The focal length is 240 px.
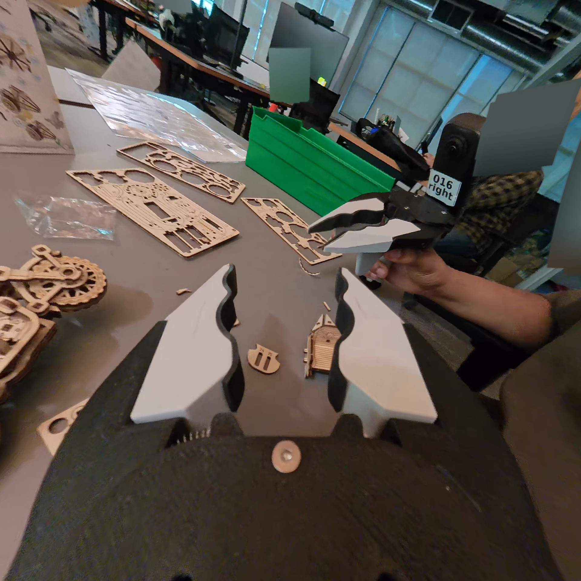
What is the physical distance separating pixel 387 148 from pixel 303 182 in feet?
4.174

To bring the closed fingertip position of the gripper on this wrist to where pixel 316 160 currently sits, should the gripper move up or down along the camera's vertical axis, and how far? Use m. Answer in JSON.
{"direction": "up", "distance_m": 0.218}

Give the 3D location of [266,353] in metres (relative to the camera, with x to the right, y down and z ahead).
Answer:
(-0.019, 0.052, 0.199)

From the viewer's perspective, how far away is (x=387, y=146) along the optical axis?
1.420 metres

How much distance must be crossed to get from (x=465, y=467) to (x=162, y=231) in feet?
0.913

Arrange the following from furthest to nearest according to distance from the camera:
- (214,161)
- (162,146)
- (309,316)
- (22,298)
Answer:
(214,161)
(162,146)
(309,316)
(22,298)

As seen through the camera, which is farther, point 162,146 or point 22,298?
point 162,146

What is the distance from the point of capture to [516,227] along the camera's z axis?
1647mm

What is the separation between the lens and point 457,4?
13.068 feet

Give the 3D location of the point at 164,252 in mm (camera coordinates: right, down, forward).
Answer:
(-122, -37, 236)

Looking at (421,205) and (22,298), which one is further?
(421,205)

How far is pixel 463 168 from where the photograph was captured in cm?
23.3

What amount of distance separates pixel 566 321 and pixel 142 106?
0.803 metres

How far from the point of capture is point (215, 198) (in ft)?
1.174

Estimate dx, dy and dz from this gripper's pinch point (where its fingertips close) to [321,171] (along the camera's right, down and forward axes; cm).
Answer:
(5.6, -20.2, 29.1)

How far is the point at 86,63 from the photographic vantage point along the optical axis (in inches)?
117.17

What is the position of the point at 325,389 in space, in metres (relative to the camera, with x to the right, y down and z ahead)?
(0.029, 0.082, 0.201)

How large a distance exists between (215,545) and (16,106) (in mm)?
394

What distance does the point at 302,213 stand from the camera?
0.455 metres

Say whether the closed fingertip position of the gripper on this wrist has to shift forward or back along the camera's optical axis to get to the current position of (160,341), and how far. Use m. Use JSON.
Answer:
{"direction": "back", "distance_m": 0.070}

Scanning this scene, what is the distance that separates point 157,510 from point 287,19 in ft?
23.141

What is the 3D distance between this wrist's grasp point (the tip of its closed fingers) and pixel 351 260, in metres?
0.271

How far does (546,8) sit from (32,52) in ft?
18.458

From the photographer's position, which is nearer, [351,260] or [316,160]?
[351,260]

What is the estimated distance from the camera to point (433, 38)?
4919mm

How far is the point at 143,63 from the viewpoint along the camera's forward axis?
1978 millimetres

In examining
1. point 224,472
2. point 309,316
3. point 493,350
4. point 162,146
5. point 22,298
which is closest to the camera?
point 224,472
